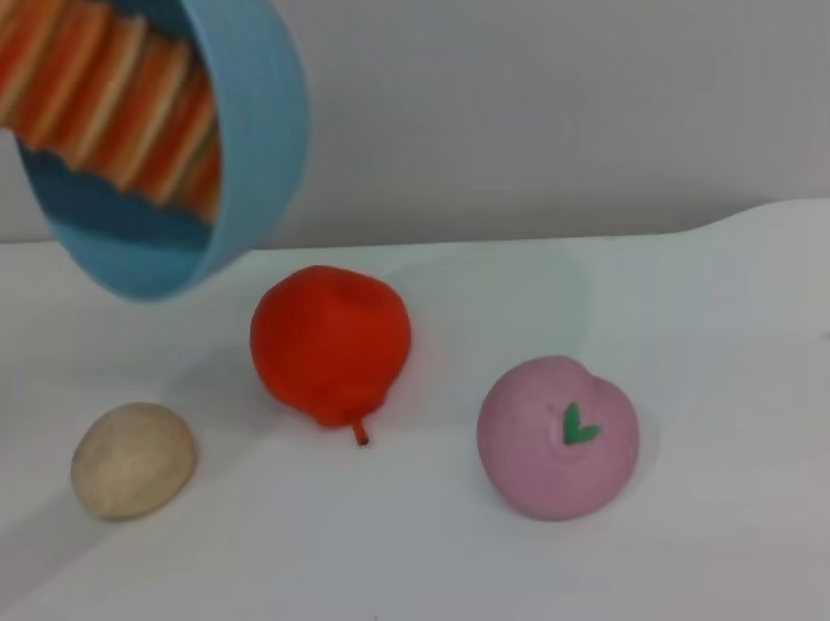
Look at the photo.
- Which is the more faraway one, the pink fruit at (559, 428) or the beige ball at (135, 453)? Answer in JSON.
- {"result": "beige ball"}
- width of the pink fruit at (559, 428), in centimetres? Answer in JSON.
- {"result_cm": 6.5}
